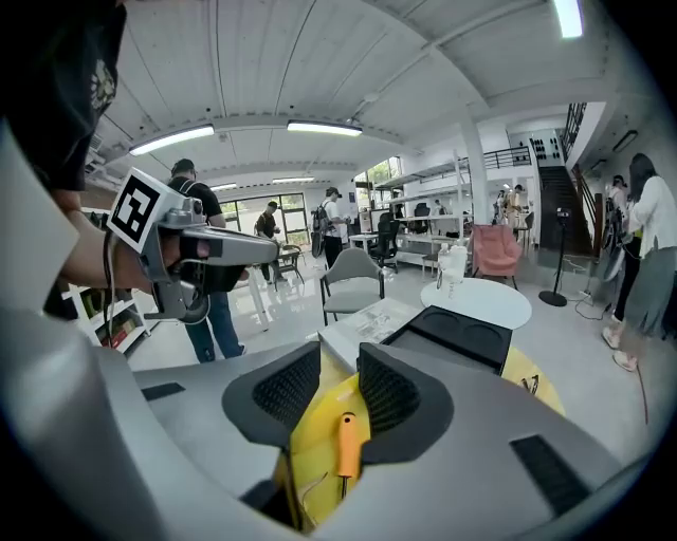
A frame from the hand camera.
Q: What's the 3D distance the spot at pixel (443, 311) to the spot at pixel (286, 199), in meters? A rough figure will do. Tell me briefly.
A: 6.2 m
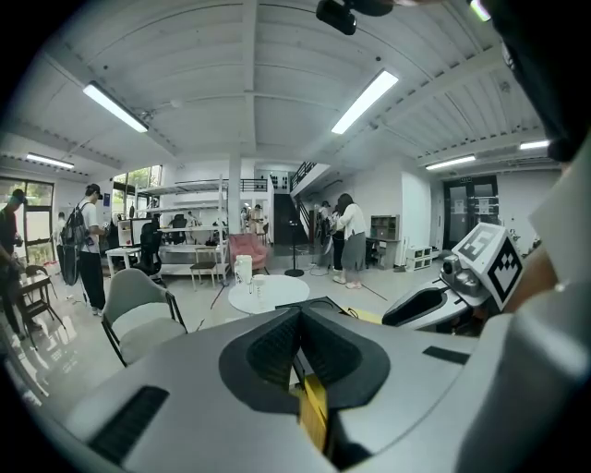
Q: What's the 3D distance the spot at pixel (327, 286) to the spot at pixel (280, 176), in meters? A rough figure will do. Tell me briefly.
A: 5.9 m
